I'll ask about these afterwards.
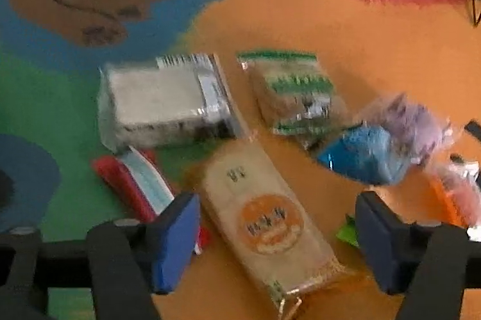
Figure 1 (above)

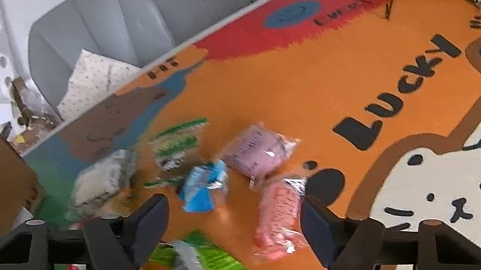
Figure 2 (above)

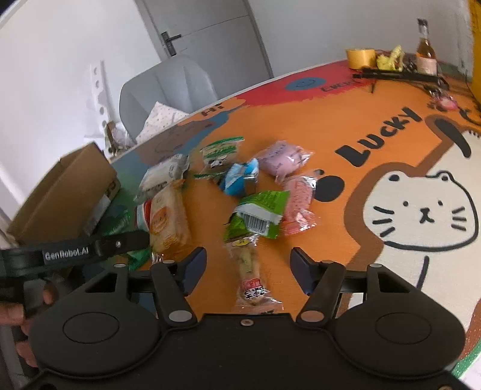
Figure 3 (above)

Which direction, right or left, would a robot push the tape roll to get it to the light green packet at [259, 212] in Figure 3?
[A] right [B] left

B

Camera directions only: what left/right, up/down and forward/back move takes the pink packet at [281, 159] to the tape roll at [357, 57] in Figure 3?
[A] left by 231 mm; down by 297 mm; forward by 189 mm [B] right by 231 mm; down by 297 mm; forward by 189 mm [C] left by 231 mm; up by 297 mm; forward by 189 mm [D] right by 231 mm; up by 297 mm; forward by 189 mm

D

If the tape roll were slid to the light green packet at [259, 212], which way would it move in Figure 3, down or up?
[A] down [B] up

A

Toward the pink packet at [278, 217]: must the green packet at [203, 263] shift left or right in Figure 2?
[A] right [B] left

A

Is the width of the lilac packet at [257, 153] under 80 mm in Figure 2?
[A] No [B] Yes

B

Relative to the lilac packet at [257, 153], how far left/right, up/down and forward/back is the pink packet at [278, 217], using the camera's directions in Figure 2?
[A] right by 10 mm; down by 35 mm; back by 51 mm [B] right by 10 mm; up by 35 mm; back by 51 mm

A

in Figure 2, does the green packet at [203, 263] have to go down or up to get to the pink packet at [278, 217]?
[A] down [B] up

B

